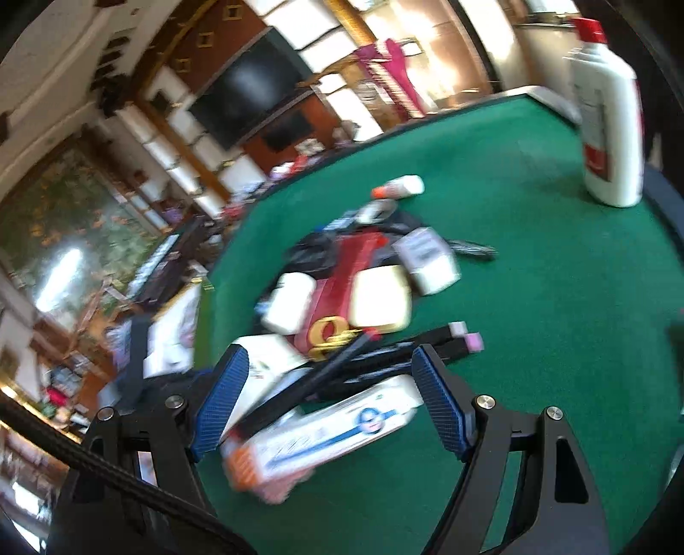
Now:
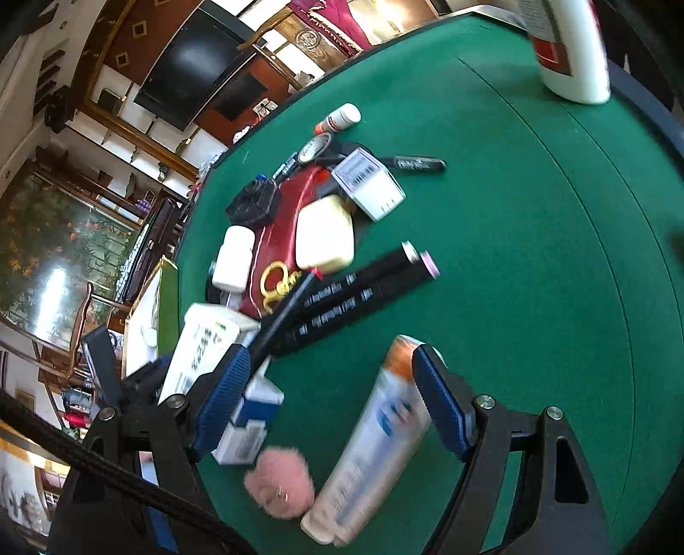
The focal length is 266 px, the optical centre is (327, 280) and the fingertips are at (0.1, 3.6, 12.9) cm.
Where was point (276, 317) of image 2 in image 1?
[326, 365]
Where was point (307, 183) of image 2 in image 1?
[364, 245]
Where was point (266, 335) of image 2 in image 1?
[312, 378]
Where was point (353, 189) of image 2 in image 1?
[417, 265]
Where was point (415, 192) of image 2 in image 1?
[467, 275]
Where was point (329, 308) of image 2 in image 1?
[380, 367]
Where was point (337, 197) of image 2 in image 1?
[400, 268]
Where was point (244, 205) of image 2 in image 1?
[305, 253]
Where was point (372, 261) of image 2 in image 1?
[422, 331]
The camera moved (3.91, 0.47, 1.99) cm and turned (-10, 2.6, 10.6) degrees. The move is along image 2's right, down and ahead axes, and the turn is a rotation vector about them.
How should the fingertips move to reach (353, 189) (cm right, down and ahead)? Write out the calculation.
In image 1: (417, 265)
Lens distortion: too large to triangulate
Depth: about 18.4 cm
Right of the camera: about 1.9 cm
Down from the camera: about -6.6 cm
Offset = (right, down, depth) - fingertips = (1.9, -6.6, 18.4) - (0.1, 3.6, 12.9) = (1.8, -10.2, 5.5) cm
Between the fingers? no
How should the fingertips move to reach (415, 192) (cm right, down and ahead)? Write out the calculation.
In image 1: (467, 275)
Lens distortion: too large to triangulate
Depth: about 19.2 cm
Right of the camera: about 6.9 cm
Down from the camera: about -6.9 cm
Offset = (right, down, depth) - fingertips = (6.9, -6.9, 19.2) - (0.1, 3.6, 12.9) = (6.8, -10.5, 6.3) cm
Between the fingers? no
